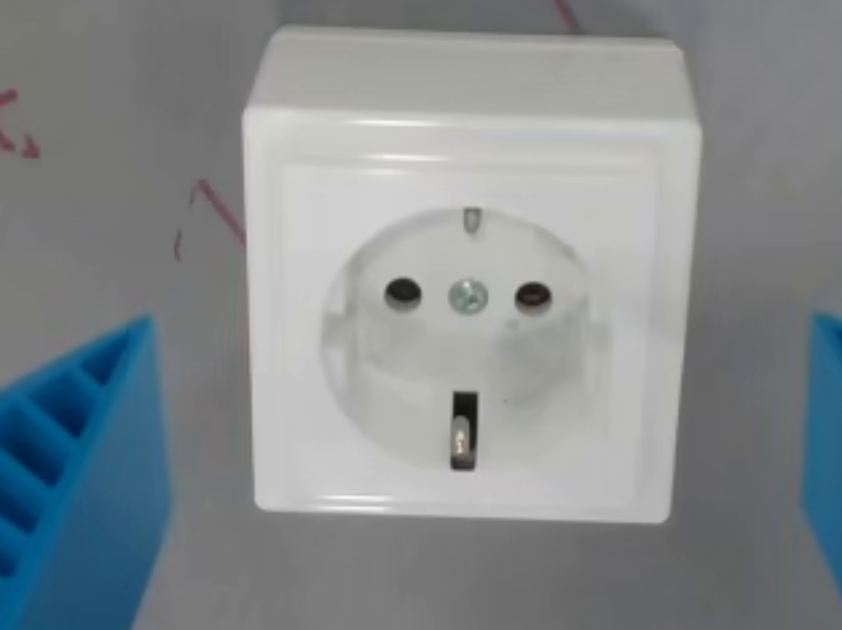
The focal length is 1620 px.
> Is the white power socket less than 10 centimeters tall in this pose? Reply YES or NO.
YES.
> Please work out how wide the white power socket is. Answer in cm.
5.9 centimeters.
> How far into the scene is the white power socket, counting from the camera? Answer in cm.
23.0 centimeters.
